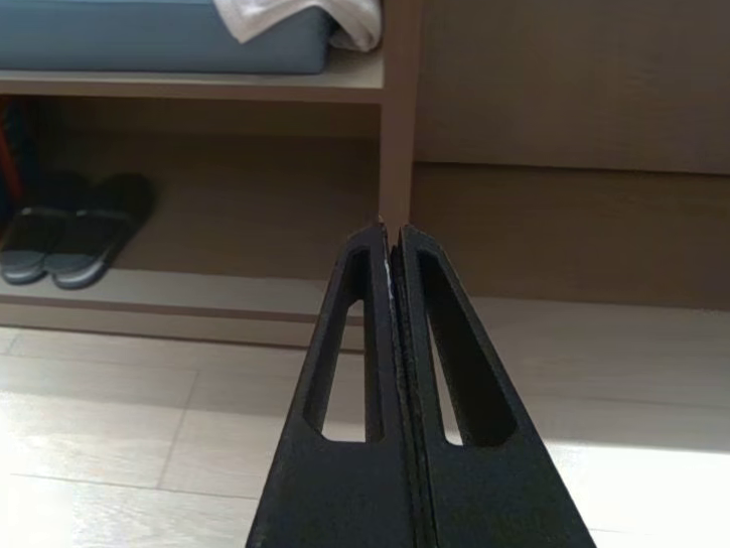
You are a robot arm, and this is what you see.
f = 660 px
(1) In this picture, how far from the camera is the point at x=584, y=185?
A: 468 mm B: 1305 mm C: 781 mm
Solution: B: 1305 mm
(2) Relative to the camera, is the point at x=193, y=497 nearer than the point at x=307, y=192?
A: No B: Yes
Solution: B: Yes
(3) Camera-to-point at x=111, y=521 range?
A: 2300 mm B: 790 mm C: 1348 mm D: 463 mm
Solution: B: 790 mm
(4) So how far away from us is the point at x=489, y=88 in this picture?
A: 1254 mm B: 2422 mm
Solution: A: 1254 mm
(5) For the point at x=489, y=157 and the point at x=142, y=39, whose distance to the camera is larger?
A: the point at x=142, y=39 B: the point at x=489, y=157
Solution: B: the point at x=489, y=157
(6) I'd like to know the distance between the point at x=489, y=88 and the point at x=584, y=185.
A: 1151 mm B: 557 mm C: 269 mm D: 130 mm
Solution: C: 269 mm
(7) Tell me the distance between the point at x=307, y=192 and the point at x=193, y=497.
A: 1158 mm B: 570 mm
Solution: B: 570 mm
